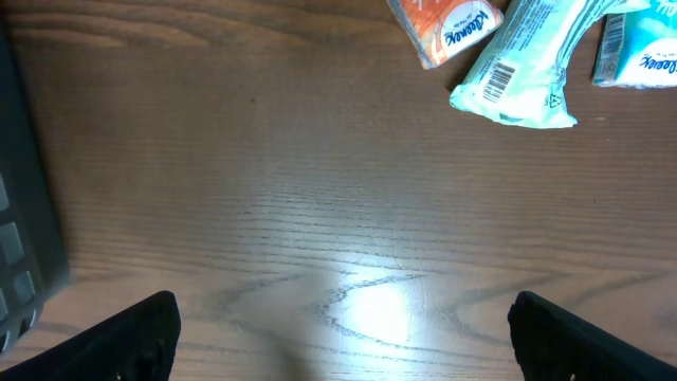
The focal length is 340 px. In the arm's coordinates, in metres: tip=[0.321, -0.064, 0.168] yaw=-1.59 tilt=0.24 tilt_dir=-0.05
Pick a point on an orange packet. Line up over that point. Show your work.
Orange packet: at (444, 25)
Going straight down, the gripper lands at: (338, 185)
Error right in the image ≈ 0.064 m
Error up in the image ≈ 0.108 m
Image right, in the arm's axes = (cos(yaw), sin(yaw)) = (cos(-1.59), sin(-1.59)) = (-0.019, -1.000)
Image up, in the arm's axes = (-sin(yaw), cos(yaw)) = (1.000, -0.019)
Move = error right · image right + error up · image up = 0.064 · (-0.019, -1.000) + 0.108 · (1.000, -0.019) = (0.107, -0.066) m
Target = tip + move = (0.321, -0.064) + (0.107, -0.066) = (0.428, -0.130) m
Length of the move = √(0.107² + (-0.066)²) = 0.126 m
Lined up before moving (within 0.02 m)? 0.126 ≥ 0.02, so no
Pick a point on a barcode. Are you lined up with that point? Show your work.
Barcode: at (497, 78)
Going straight down, the gripper lands at: (338, 185)
Error right in the image ≈ 0.101 m
Error up in the image ≈ 0.078 m
Image right, in the arm's axes = (cos(yaw), sin(yaw)) = (cos(-1.59), sin(-1.59)) = (-0.019, -1.000)
Image up, in the arm's axes = (-sin(yaw), cos(yaw)) = (1.000, -0.019)
Move = error right · image right + error up · image up = 0.101 · (-0.019, -1.000) + 0.078 · (1.000, -0.019) = (0.076, -0.102) m
Target = tip + move = (0.321, -0.064) + (0.076, -0.102) = (0.397, -0.166) m
Length of the move = √(0.076² + (-0.102)²) = 0.127 m
Lined up (within 0.02 m)? 0.127 ≥ 0.02, so no
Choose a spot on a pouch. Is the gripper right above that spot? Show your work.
Pouch: at (517, 64)
Going straight down, the gripper lands at: (338, 185)
Error right in the image ≈ 0.110 m
Error up in the image ≈ 0.086 m
Image right, in the arm's axes = (cos(yaw), sin(yaw)) = (cos(-1.59), sin(-1.59)) = (-0.019, -1.000)
Image up, in the arm's axes = (-sin(yaw), cos(yaw)) = (1.000, -0.019)
Move = error right · image right + error up · image up = 0.110 · (-0.019, -1.000) + 0.086 · (1.000, -0.019) = (0.084, -0.112) m
Target = tip + move = (0.321, -0.064) + (0.084, -0.112) = (0.405, -0.176) m
Length of the move = √(0.084² + (-0.112)²) = 0.140 m
Lined up (within 0.02 m)? 0.140 ≥ 0.02, so no
